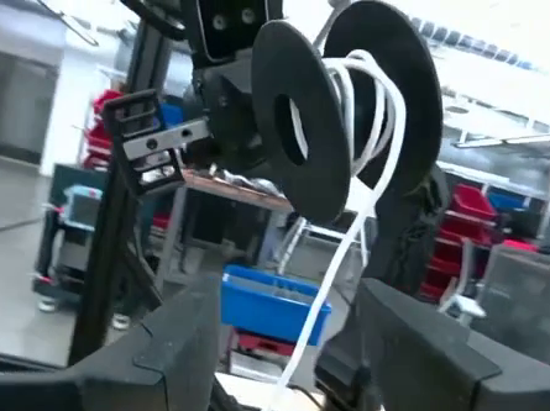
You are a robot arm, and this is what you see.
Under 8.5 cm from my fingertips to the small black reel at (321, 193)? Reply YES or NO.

YES

